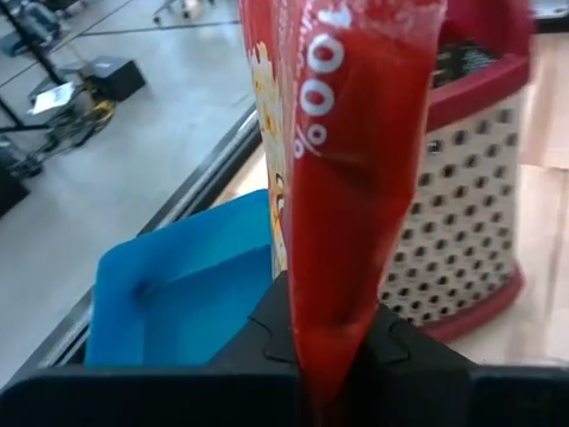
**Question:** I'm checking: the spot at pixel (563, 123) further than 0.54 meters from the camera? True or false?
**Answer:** false

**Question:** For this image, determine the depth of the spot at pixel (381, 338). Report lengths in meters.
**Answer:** ~0.07 meters

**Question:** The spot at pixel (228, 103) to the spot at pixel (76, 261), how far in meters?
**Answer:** ~1.32 meters

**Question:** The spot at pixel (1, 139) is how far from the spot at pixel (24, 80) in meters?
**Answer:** ~1.05 meters

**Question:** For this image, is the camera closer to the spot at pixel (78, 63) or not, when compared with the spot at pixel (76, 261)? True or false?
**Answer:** false

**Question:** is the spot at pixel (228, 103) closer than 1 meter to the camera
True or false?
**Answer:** false

